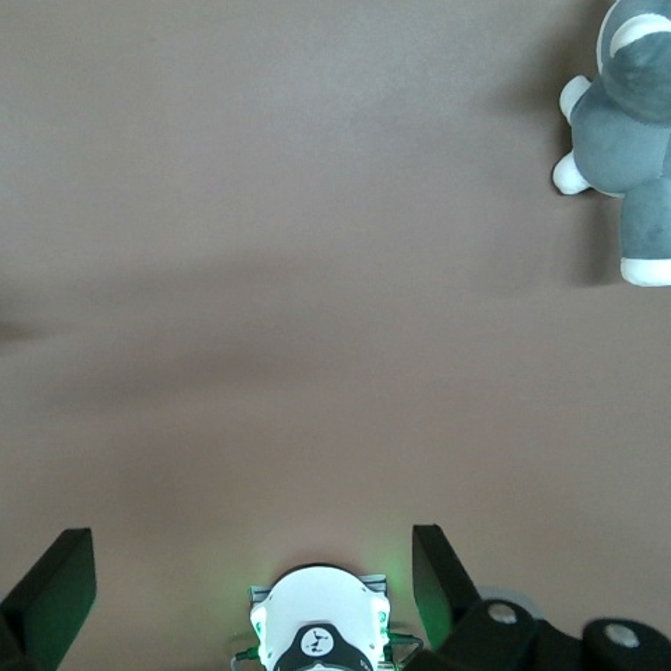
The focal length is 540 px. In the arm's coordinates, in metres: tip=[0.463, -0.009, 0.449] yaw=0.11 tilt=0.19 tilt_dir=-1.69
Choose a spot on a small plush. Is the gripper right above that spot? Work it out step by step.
Small plush: pixel (664, 49)
Going straight down, the gripper lands at: (292, 269)
Error right in the image ≈ 0.275 m
Error up in the image ≈ 0.185 m
Image right, in the arm's axes = (cos(yaw), sin(yaw)) = (cos(0.11), sin(0.11)) = (0.994, 0.110)
Image up, in the arm's axes = (-sin(yaw), cos(yaw)) = (-0.110, 0.994)
Move = error right * image right + error up * image up = 0.275 * (0.994, 0.110) + 0.185 * (-0.110, 0.994) = (0.253, 0.214) m
Target = tip + move = (0.463, -0.009) + (0.253, 0.214) = (0.716, 0.205) m
Distance to move = sqrt(0.253^2 + 0.214^2) = 0.331 m
Lined up (within 0.02 m)? 0.331 >= 0.02, so no
